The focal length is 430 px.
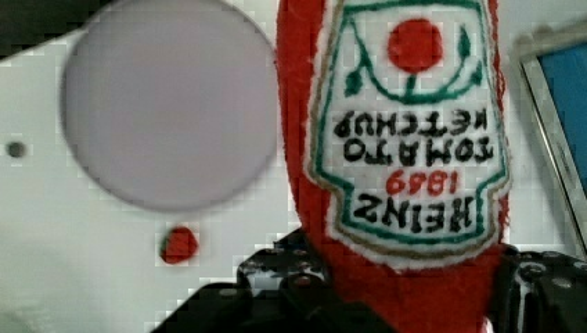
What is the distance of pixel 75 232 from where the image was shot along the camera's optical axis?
526mm

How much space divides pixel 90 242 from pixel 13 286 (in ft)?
0.361

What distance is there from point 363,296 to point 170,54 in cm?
41.4

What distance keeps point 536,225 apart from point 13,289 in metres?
0.626

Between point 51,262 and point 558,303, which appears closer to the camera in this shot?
point 558,303

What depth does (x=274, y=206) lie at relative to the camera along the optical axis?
0.512 m

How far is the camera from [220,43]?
0.492 metres

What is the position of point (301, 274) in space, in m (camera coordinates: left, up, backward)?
(0.000, -0.030, -0.113)

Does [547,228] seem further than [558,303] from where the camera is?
Yes

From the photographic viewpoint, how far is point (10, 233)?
526 millimetres

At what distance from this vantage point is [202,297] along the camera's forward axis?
0.102 metres

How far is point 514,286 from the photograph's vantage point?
120 mm

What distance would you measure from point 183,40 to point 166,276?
0.279m

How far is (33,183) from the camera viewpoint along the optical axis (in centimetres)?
53.6

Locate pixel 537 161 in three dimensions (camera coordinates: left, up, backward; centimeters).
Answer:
(-26.9, 0.0, -48.6)

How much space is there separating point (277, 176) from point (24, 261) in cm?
32.8

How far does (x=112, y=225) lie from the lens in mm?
525

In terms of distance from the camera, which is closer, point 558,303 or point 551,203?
point 558,303

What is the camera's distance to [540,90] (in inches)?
18.85

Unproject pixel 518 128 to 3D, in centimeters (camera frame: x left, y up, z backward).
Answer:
(-24.9, 3.8, -48.8)

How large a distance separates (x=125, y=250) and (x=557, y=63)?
1.782ft
